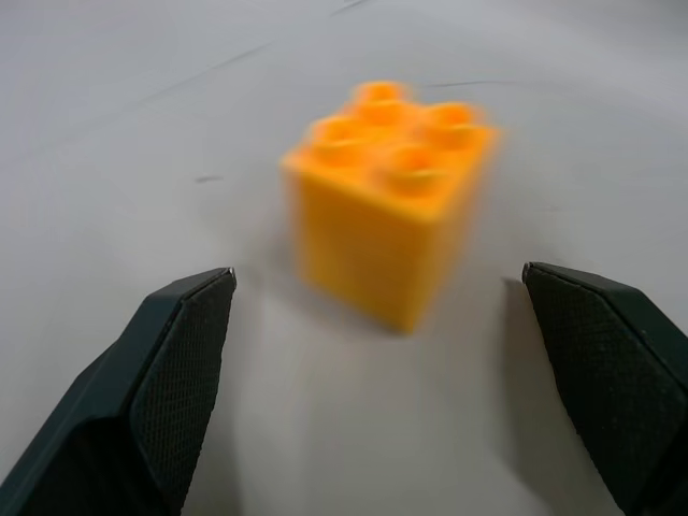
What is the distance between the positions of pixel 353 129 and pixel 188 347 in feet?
0.164

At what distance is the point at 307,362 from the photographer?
0.093 meters

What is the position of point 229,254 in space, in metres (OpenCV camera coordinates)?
(-0.030, -0.002, 0.110)

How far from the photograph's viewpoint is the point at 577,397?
77 mm

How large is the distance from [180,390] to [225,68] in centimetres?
14.5

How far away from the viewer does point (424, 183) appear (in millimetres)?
72

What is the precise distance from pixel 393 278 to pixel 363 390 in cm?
2.6

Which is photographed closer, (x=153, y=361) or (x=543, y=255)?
(x=153, y=361)

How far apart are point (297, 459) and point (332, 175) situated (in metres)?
0.054

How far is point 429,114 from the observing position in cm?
8.2

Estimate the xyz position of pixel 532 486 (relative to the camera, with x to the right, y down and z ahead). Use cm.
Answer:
(3.5, 4.2, 7.7)

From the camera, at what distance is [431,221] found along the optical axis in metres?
0.072

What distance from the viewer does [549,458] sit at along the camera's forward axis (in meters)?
0.080

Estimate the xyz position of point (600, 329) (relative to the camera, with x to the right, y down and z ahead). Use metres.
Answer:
(0.044, 0.012, 0.071)

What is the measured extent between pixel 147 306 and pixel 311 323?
39mm

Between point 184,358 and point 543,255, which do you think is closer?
point 184,358

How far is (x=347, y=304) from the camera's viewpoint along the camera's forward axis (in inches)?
3.95

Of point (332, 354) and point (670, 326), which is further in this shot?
point (332, 354)

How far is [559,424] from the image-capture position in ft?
0.274

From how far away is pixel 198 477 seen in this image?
0.261 feet
